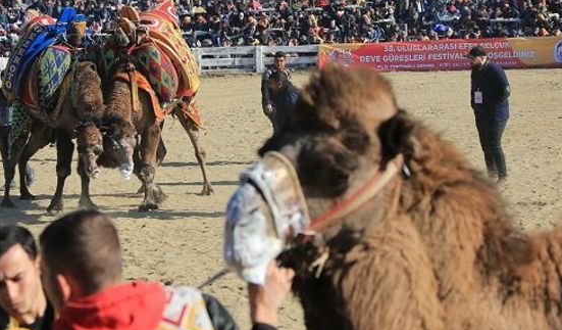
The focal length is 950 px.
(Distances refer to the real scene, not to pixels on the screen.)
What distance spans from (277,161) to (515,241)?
854mm

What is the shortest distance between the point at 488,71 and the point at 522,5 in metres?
23.4

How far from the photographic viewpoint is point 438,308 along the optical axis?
115 inches

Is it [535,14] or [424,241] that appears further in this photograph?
[535,14]

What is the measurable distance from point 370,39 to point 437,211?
30.6 metres

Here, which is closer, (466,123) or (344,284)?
(344,284)

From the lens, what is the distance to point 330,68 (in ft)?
10.1

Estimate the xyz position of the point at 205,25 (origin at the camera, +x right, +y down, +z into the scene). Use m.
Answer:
(-2.84, -5.26, 35.97)

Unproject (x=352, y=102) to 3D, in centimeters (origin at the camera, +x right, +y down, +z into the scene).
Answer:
(22, -19, 298)

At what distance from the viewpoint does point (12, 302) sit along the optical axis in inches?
122

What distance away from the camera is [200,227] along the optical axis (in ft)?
34.0

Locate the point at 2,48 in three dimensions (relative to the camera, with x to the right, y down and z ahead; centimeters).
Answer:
(-952, -398, 3261)

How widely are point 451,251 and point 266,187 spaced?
0.62 meters

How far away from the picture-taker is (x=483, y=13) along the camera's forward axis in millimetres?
33111

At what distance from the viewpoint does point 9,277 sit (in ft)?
10.2

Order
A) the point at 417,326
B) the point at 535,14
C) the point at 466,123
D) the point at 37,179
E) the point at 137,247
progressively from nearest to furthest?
the point at 417,326 < the point at 137,247 < the point at 37,179 < the point at 466,123 < the point at 535,14

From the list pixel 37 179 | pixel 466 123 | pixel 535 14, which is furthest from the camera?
pixel 535 14

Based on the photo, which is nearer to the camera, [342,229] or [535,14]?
[342,229]

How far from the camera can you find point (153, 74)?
11674mm

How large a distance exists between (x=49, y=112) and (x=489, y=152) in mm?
5435

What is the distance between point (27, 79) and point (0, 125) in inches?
70.9

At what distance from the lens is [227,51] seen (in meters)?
30.7

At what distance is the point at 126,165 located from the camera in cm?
1048
